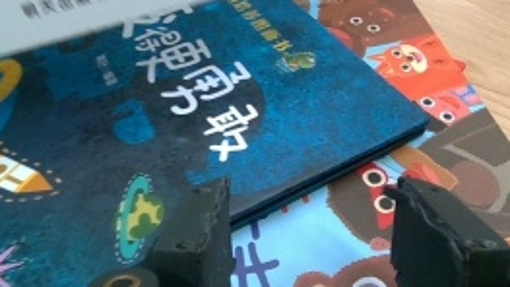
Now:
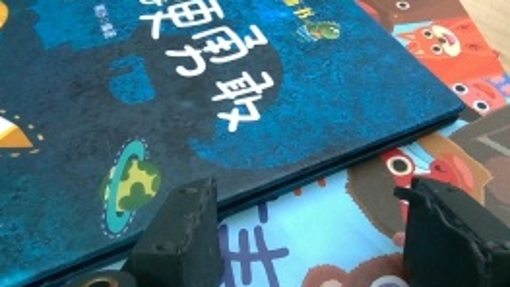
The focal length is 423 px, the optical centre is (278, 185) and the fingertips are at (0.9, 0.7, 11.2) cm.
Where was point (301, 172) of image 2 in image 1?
[285, 192]
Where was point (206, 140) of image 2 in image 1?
[201, 171]
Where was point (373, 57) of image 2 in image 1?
[345, 81]
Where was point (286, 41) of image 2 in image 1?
[267, 74]
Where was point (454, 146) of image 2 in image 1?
[423, 156]
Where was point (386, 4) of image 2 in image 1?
[358, 29]
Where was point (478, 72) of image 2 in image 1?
[443, 85]
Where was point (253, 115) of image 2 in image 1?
[240, 145]
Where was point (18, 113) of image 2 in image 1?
[37, 160]
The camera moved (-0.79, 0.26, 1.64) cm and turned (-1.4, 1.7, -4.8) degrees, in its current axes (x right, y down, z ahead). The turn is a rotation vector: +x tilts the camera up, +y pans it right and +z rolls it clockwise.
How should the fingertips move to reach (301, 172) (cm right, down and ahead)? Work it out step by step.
Same point in image 1: (285, 192)
Lens distortion: small
Corrected for the turn = (285, 192) rotated by (1.4, -1.7, 4.8) degrees = (272, 182)
Parallax in x = 272 - 301 = -29 px
Pixels from centre = 272 - 278 = -6 px
Depth = (focal length × move right - pixels from centre × move ahead) / parallax = (423 × (-0.79) - (-6) × 1.64) / (-29) = (-334.17 - (-9.84)) / (-29) = -324.33 / (-29) = 11.2 cm
Right of the camera = (x - centre x) × depth / focal length = (301 - 278) × 11.2 / 423 = 0.6 cm
Down from the camera = (y - centre y) × depth / focal length = (172 - 185) × 11.2 / 423 = -0.3 cm
From the fingertips = (right, down, depth) - fingertips = (0.6, -0.3, 11.2) - (0.9, 0.7, 11.2) = (-0.3, -1.0, 0.0) cm
Between the fingers? yes
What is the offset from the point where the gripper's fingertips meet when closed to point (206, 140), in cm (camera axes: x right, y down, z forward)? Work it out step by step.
Same point in image 1: (201, 171)
Lens distortion: small
Corrected for the turn = (201, 171) rotated by (1.4, -1.7, 4.8) degrees = (190, 154)
Parallax in x = 190 - 206 = -16 px
Pixels from centre = 190 - 278 = -88 px
Depth = (focal length × move right - pixels from centre × move ahead) / parallax = (423 × (-0.79) - (-88) × 1.64) / (-16) = (-334.17 - (-144.32)) / (-16) = -189.85 / (-16) = 11.9 cm
Right of the camera = (x - centre x) × depth / focal length = (206 - 278) × 11.9 / 423 = -2.0 cm
Down from the camera = (y - centre y) × depth / focal length = (140 - 185) × 11.9 / 423 = -1.3 cm
From the fingertips = (right, down, depth) - fingertips = (-2.0, -1.3, 11.9) - (0.9, 0.7, 11.2) = (-2.9, -2.0, 0.7) cm
Between the fingers? maybe
